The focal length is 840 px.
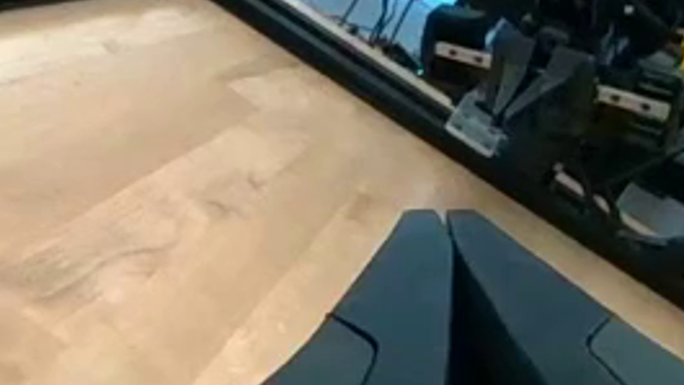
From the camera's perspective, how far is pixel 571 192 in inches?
30.85

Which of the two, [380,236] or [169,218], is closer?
[169,218]

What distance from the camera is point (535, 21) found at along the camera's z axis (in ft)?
1.927

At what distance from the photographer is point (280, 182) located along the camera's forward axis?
544 millimetres

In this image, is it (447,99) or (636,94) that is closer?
(636,94)

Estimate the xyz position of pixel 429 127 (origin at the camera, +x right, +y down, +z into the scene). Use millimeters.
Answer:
(80, -60, 763)

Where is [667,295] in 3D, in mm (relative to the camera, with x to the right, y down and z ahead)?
(290, 91, 750)

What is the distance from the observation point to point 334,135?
26.02 inches

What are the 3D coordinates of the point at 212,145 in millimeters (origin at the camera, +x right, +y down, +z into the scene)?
(-82, -30, 534)

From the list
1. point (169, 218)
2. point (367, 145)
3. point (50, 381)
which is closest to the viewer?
point (50, 381)

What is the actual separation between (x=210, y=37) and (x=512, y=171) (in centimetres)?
29.4

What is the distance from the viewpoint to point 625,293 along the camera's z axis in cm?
70.9

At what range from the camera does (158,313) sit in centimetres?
37.6

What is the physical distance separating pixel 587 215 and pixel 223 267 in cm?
42.9

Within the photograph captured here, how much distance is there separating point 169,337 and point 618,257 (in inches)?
19.71

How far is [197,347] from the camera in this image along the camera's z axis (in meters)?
0.372

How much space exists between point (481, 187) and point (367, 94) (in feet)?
0.442

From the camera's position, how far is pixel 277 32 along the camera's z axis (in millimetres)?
777

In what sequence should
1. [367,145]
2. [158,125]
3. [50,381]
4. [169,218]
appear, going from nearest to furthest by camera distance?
[50,381]
[169,218]
[158,125]
[367,145]

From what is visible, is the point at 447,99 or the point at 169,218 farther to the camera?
the point at 447,99

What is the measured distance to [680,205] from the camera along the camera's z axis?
108.1 cm
